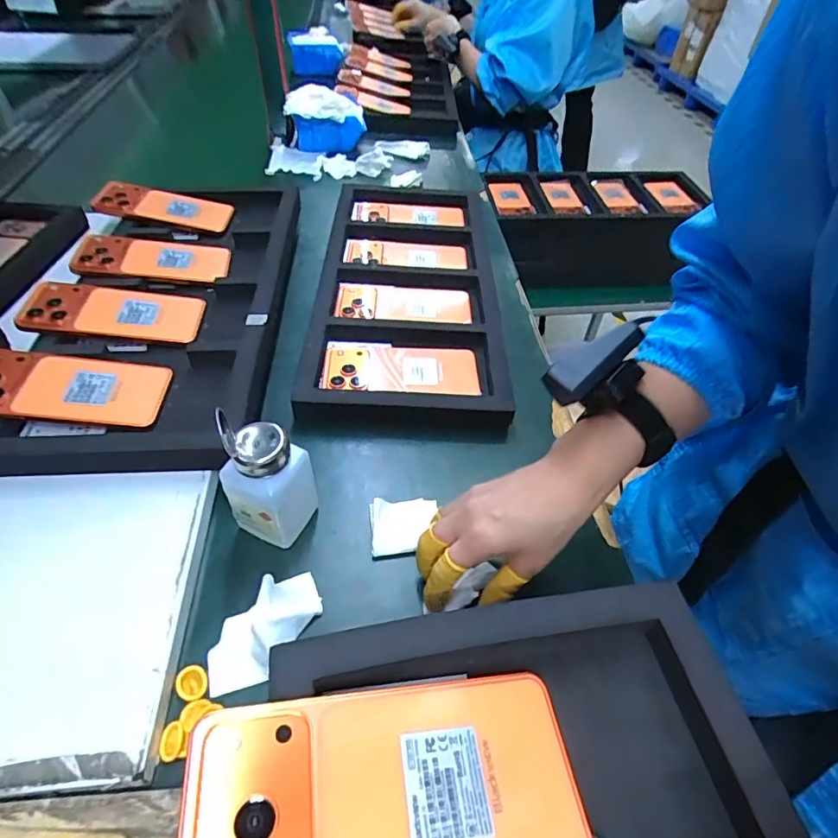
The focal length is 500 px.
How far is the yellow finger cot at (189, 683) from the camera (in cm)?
34.0
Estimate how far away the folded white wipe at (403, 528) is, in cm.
43.0
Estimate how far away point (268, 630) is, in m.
0.350
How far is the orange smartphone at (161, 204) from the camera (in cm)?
67.6
